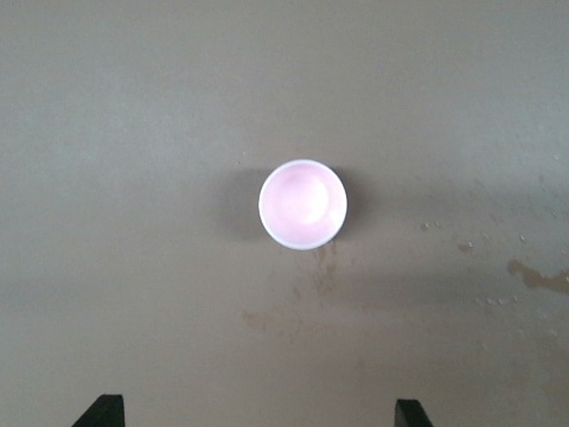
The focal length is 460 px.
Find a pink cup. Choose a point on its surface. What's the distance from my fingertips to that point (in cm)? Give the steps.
Where the fingertips would meet: at (260, 424), depth ≈ 16.4 cm
Pink cup: at (302, 197), depth ≈ 45.2 cm
Ahead = object depth - fingertip depth = 45.2 - 16.4 = 28.8 cm
Right of the fingertips ≈ 2.4 cm
Down from the fingertips ≈ -11.4 cm
Straight-line distance = √(ahead² + right² + down²) = √(28.8² + 2.4² + (-11.4)²) = 31.1 cm
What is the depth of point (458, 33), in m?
0.45
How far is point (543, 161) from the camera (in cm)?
47.1
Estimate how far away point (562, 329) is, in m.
0.50
